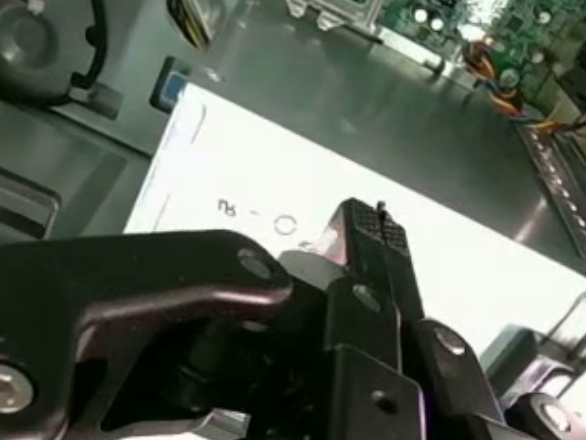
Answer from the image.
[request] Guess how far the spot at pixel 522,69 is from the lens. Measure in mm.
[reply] 331 millimetres
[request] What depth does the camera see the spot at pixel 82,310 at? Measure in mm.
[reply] 88 millimetres
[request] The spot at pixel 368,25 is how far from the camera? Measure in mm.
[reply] 305 millimetres
